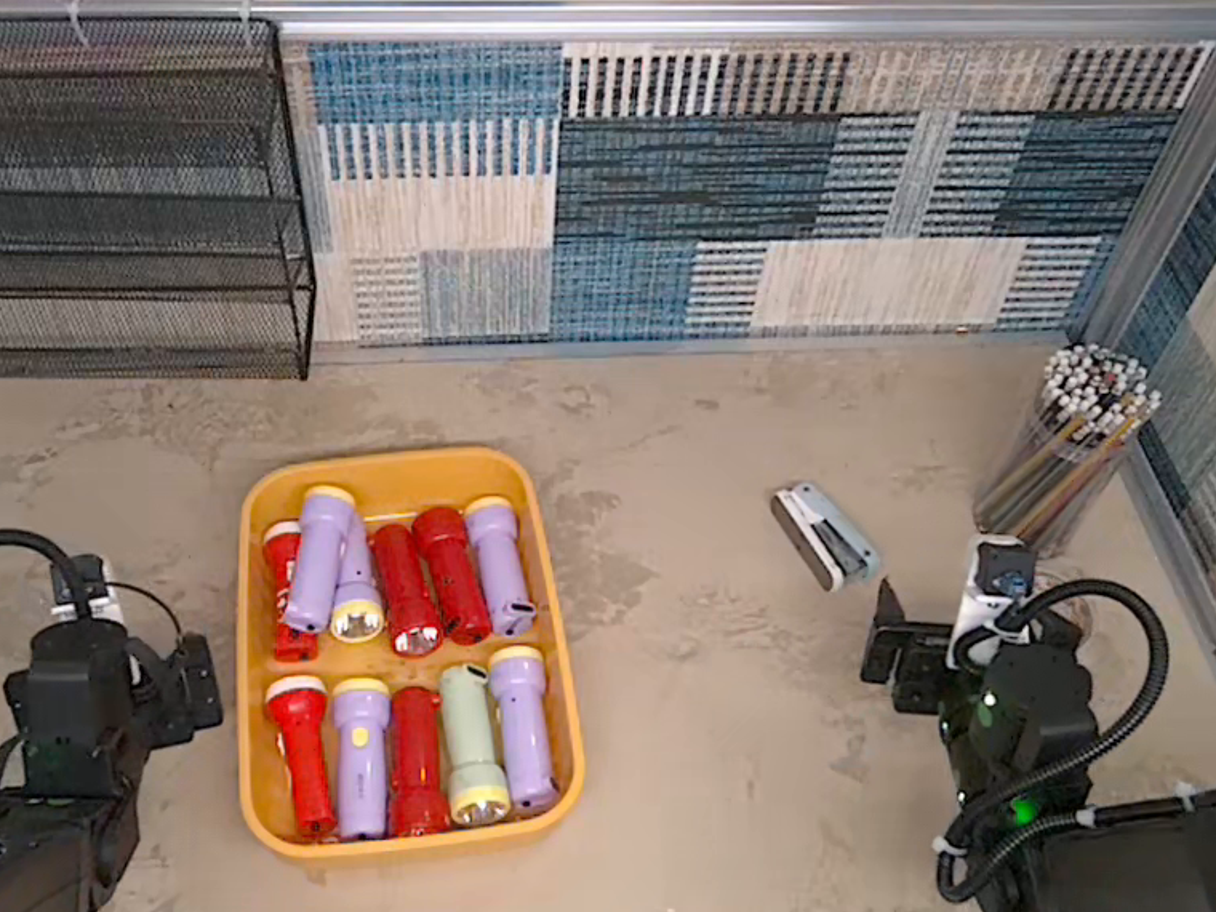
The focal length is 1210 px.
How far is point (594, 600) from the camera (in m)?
1.04
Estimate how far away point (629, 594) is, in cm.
104.6
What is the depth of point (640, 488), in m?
1.12
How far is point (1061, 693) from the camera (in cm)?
70.8
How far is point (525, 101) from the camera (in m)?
1.05
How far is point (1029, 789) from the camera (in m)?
0.71
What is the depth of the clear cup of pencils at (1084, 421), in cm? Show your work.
Opposite edges: (1048, 492), (1119, 350)
Actual size ≈ 12.2 cm
Size in pixels = √((1119 - 1048)² + (492 - 350)²) = 159 px
Distance from the camera = focal length · actual size / size in pixels = 1210 · 12.2 / 159 = 92.8 cm
